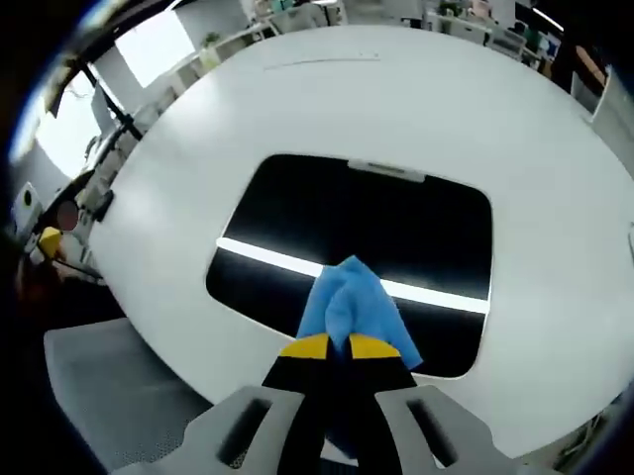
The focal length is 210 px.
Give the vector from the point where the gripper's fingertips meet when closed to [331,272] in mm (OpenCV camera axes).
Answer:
(-9, -36, 3)

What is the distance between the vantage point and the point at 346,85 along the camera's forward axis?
10.19 inches

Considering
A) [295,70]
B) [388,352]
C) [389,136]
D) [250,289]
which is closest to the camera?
[388,352]

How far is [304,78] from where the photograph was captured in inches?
11.61

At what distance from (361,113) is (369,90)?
70 millimetres

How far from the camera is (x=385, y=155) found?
0.187m

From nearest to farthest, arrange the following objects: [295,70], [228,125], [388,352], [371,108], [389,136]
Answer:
[388,352] < [389,136] < [371,108] < [228,125] < [295,70]

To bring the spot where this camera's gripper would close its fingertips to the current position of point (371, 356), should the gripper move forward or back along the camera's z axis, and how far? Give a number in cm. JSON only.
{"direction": "back", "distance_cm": 4.3}

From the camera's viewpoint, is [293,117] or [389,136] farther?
[293,117]

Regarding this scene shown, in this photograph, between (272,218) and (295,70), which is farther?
(295,70)

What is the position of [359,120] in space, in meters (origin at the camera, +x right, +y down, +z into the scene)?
(0.036, -0.145, 0.216)

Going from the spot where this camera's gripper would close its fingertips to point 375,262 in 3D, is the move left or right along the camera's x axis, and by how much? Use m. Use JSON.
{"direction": "right", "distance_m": 0.023}

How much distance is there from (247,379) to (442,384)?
5.78 inches

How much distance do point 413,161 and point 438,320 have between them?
143 mm

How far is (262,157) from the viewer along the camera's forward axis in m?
0.217

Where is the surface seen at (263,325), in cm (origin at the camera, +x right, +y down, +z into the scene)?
(-4.9, 6.3, 14.4)

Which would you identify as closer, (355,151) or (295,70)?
(355,151)

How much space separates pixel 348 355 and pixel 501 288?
0.133 m

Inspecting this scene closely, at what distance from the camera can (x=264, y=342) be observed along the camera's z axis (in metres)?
0.141

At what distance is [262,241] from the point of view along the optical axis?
0.170 m

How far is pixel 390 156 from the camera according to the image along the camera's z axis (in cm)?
18.6

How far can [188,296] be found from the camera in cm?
16.7

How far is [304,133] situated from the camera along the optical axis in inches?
8.72

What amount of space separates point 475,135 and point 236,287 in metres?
0.307

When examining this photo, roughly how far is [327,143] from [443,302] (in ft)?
0.611

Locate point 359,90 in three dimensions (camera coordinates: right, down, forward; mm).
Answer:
(45, -224, 247)

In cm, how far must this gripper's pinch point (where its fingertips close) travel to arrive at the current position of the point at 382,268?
4.9
